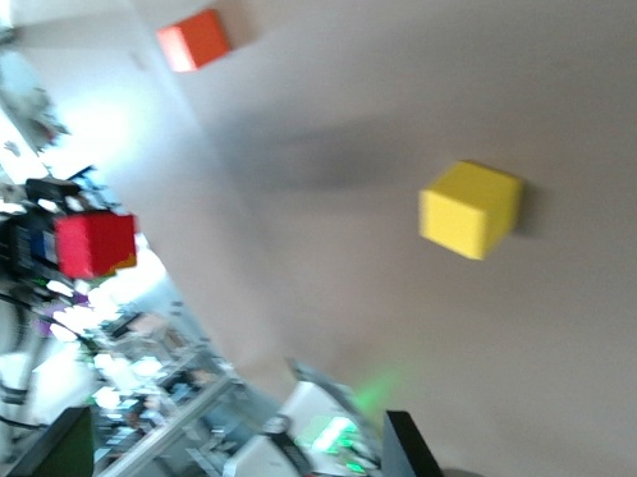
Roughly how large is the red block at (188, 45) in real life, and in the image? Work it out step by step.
Real size: about 6.8 cm
Endpoints: (166, 54), (223, 31)
Apparent size = sqrt((223 - 166)^2 + (54 - 31)^2) = 61 px
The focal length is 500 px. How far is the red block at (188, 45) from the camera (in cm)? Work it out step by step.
Depth = focal length * real size / apparent size = 500 * 6.8 / 61 = 55.7 cm
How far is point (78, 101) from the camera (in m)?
1.115
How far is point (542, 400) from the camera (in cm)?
47.3
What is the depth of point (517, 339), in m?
0.451
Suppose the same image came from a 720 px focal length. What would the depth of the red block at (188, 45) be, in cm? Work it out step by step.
Depth = focal length * real size / apparent size = 720 * 6.8 / 61 = 80.3 cm
